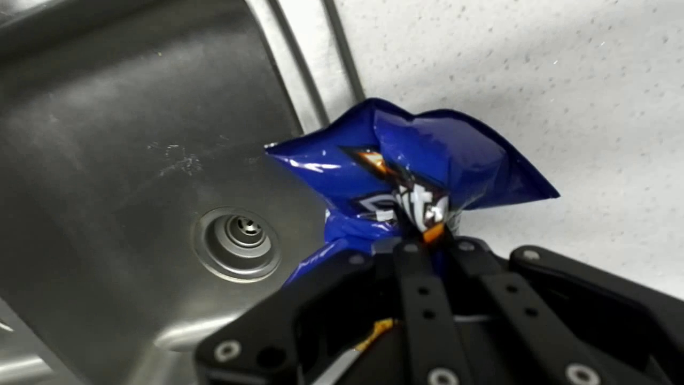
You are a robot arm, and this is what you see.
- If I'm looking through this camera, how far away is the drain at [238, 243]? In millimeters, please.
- 530mm
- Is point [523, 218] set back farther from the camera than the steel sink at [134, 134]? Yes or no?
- No
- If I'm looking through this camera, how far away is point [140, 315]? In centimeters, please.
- 55.2cm
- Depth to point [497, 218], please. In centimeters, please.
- 30.7cm
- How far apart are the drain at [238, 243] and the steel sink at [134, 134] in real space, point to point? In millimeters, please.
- 187mm
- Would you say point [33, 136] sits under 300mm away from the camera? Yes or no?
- No
